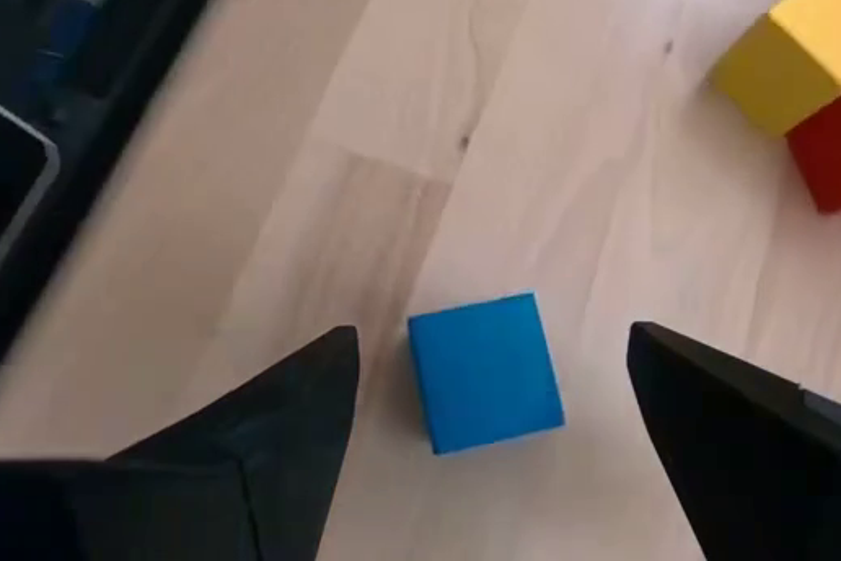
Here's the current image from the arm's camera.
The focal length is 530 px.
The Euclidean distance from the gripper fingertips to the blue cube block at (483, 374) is 0.5 centimeters.
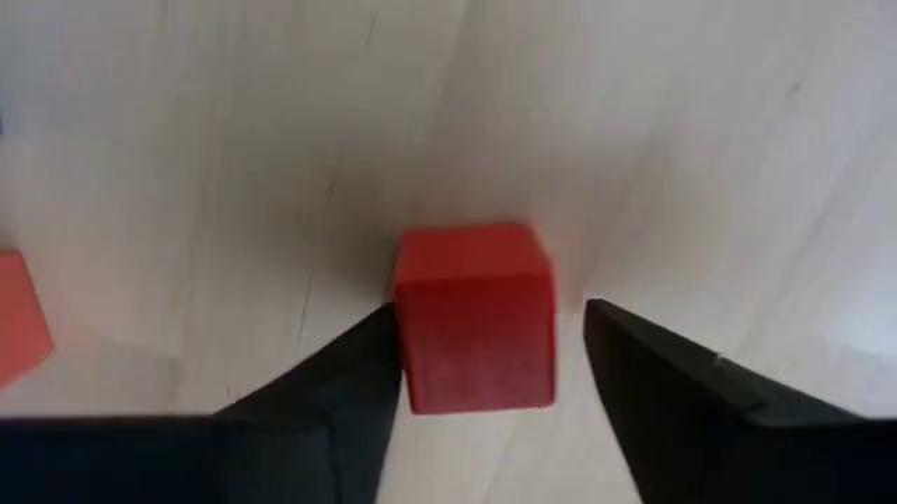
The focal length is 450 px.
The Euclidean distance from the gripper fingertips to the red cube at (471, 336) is 2.6 centimeters.
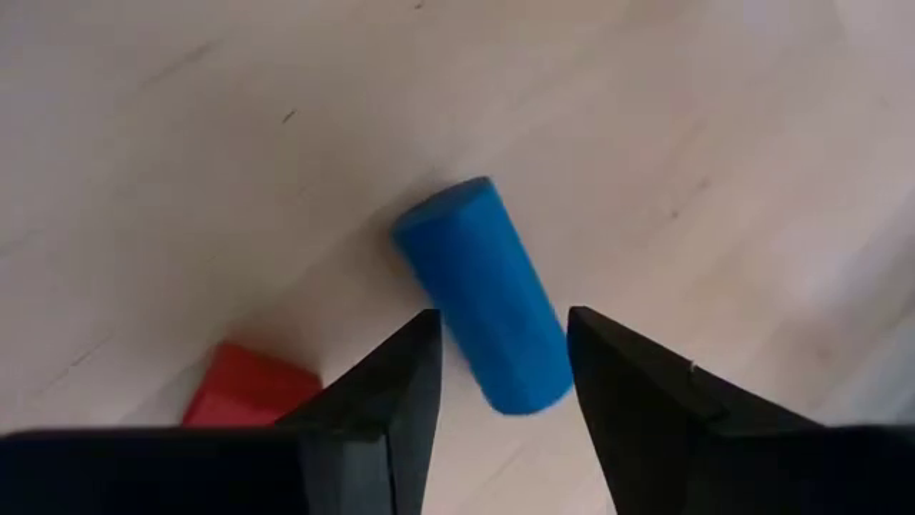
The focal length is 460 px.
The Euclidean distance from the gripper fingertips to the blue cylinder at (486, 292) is 1.5 centimeters.
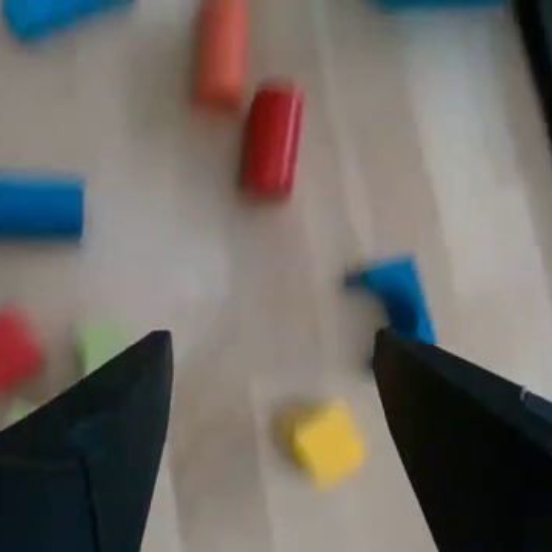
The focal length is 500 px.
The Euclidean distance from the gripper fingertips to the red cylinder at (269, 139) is 19.2 centimeters.
